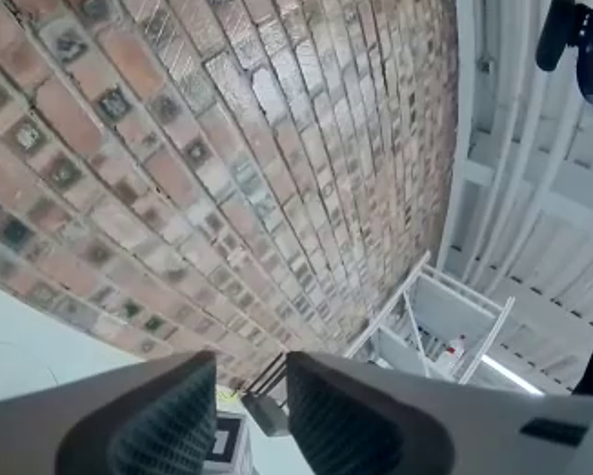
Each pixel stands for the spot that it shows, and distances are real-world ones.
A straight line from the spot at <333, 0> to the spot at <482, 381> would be 5254mm long.
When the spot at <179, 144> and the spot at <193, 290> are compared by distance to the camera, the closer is the spot at <179, 144>.
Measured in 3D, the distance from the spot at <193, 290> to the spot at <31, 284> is 343mm.
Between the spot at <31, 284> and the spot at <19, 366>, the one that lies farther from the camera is the spot at <31, 284>.
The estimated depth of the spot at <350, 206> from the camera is 933mm.
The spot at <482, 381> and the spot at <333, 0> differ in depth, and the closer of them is the spot at <333, 0>.
